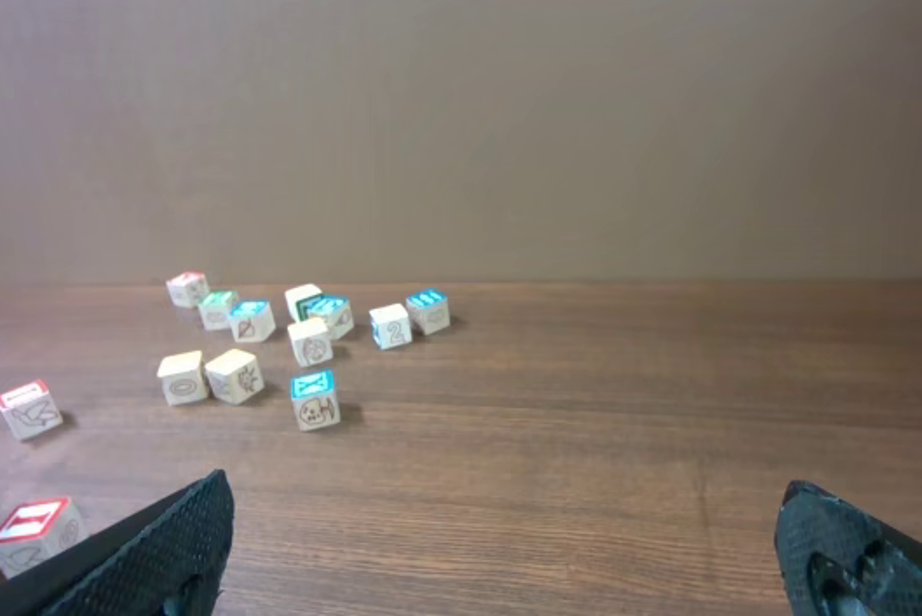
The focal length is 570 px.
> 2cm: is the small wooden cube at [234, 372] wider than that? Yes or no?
Yes.
